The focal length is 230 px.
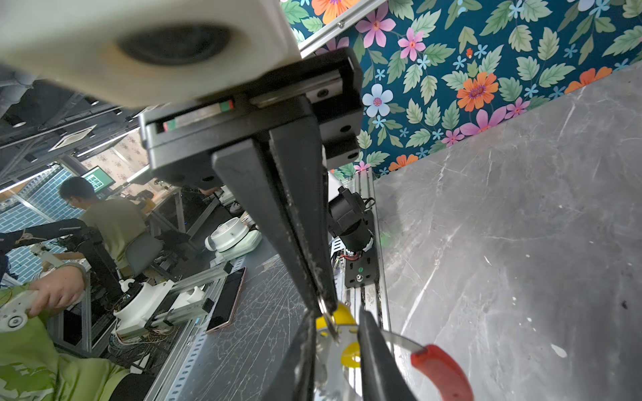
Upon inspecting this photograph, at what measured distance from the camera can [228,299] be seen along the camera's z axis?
23.50 inches

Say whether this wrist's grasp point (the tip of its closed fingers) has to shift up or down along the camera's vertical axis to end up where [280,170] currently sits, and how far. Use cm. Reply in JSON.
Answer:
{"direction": "up", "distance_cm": 5.9}

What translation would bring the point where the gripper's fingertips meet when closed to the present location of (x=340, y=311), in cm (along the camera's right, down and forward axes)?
(0.3, -0.1, 0.7)

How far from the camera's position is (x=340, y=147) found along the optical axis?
0.14 meters

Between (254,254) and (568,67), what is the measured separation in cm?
99.8

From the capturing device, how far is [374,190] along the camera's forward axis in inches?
26.09

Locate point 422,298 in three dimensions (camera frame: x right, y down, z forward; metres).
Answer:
(0.140, 0.161, 0.367)

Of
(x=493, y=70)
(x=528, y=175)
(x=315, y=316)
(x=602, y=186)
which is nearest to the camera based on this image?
(x=315, y=316)

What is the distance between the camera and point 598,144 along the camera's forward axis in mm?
407

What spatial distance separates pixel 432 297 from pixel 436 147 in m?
0.49

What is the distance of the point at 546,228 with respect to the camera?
0.35 meters

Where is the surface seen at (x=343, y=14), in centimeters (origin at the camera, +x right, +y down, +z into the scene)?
(1.5, -39.6, 53.2)

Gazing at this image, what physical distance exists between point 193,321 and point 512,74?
107.2 cm

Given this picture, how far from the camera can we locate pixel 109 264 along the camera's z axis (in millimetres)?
669

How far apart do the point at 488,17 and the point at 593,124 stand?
32.1 centimetres

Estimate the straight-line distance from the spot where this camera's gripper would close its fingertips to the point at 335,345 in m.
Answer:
0.01

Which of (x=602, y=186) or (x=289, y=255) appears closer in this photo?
(x=289, y=255)

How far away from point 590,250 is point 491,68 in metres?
0.49

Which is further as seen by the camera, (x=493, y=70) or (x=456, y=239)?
(x=493, y=70)

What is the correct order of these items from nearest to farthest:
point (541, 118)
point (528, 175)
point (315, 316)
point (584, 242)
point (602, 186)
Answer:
1. point (315, 316)
2. point (584, 242)
3. point (602, 186)
4. point (528, 175)
5. point (541, 118)

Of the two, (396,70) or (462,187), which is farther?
(396,70)

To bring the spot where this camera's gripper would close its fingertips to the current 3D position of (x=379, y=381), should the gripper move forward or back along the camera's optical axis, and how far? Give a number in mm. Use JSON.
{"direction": "back", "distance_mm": 34}

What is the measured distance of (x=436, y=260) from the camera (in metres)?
0.40

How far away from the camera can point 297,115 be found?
9.5 cm

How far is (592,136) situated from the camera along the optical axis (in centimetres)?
42.5

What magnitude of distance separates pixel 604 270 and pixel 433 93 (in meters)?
0.51

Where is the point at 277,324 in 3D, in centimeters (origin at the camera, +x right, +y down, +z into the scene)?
(-12.3, 25.6, 46.9)
